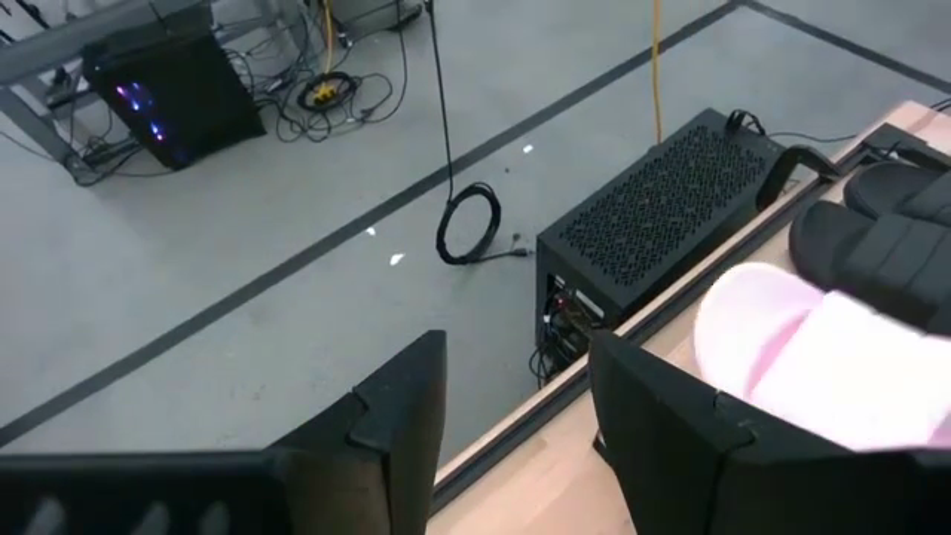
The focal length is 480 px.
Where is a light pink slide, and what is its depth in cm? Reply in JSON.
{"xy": [800, 351], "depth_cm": 27.6}
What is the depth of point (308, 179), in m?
2.017
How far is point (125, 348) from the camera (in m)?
1.642
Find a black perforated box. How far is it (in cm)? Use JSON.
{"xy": [621, 245], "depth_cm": 97.7}
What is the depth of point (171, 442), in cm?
143.9
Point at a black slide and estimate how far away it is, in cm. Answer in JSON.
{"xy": [877, 259], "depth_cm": 39.6}
